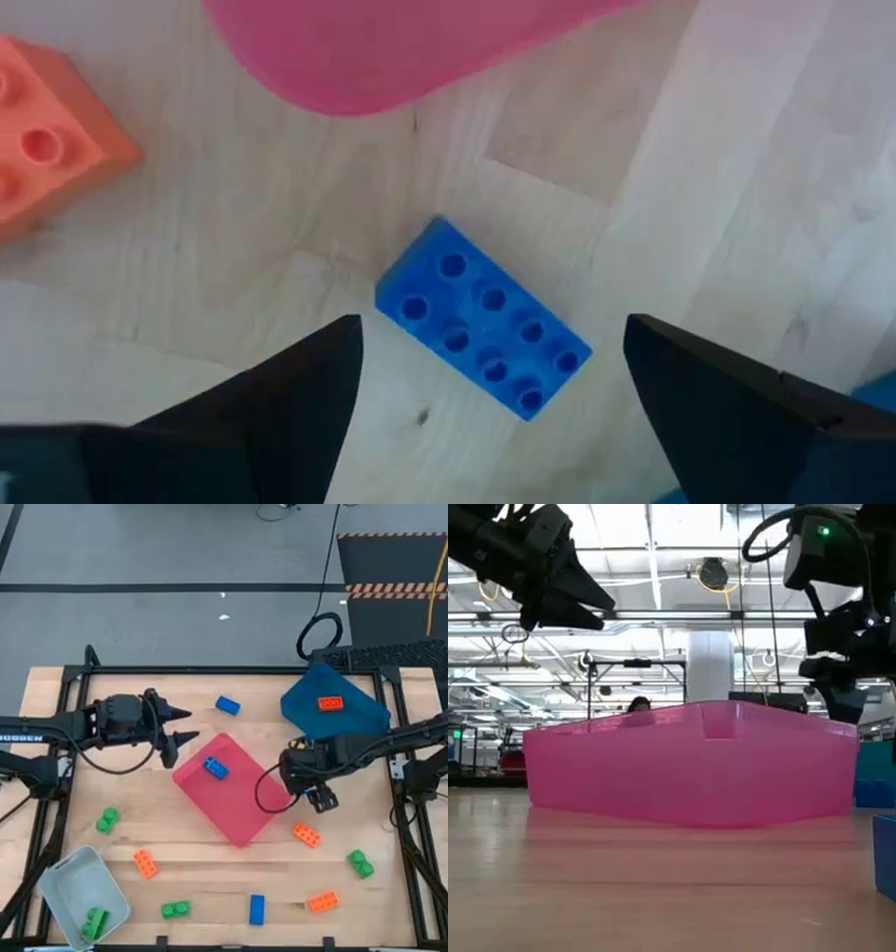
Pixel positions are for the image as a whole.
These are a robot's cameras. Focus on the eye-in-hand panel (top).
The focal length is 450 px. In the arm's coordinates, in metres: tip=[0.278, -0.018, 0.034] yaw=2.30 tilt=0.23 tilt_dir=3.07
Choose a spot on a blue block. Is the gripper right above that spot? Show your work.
Blue block: pixel (481, 336)
Where the gripper would land: (477, 309)
Offset right in the image ~ 0.002 m
Offset up in the image ~ -0.008 m
Image right, in the arm's axes = (cos(yaw), sin(yaw)) = (cos(2.30), sin(2.30)) = (-0.666, 0.746)
Image up, in the arm's axes = (-sin(yaw), cos(yaw)) = (-0.746, -0.666)
Move = offset right * image right + offset up * image up = 0.002 * (-0.666, 0.746) + (-0.008) * (-0.746, -0.666) = (0.005, 0.007) m
Target = tip + move = (0.278, -0.018) + (0.005, 0.007) = (0.283, -0.011) m
Length of the move = sqrt(0.005**2 + 0.007**2) = 0.009 m
Lined up (within 0.02 m)? 0.009 < 0.02, so yes
